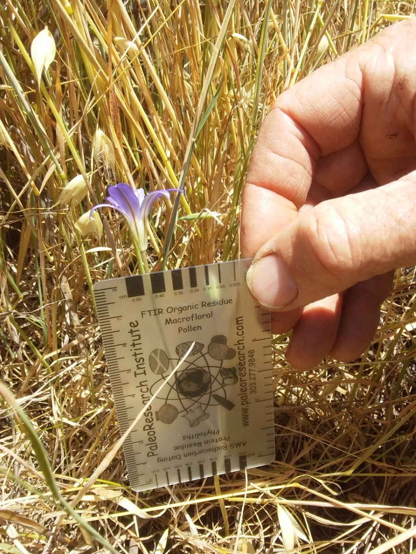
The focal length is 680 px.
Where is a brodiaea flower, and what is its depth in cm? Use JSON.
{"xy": [133, 208], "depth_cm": 25.9}
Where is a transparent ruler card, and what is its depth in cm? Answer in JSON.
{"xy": [203, 381], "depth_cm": 28.8}
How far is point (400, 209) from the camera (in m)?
0.24
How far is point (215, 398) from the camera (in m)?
0.29
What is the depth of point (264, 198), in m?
0.32
